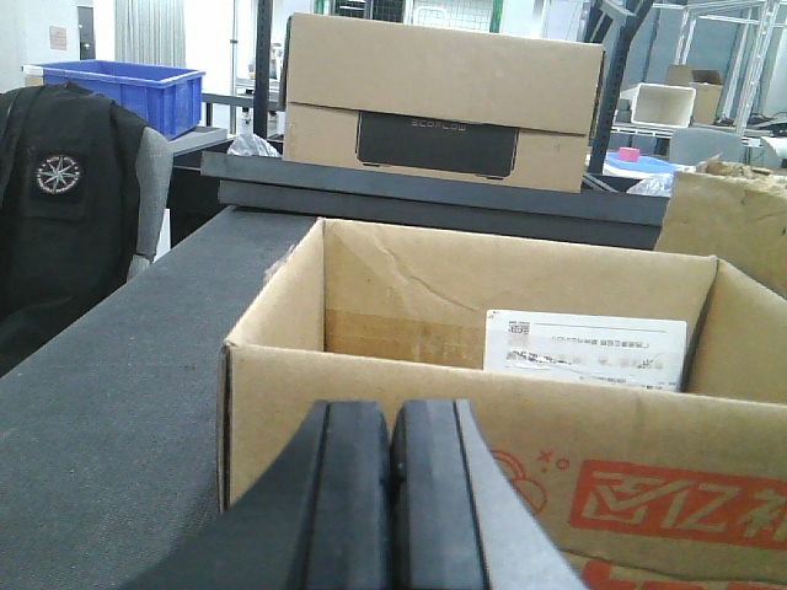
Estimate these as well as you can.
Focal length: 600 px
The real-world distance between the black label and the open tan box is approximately 31.9 inches.
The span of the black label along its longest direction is 10.0 inches.
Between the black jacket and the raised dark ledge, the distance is 24.8 inches.
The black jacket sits 41.0 inches from the camera.
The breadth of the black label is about 3.0 inches.
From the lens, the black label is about 37.8 inches away.
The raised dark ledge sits 37.0 inches from the camera.
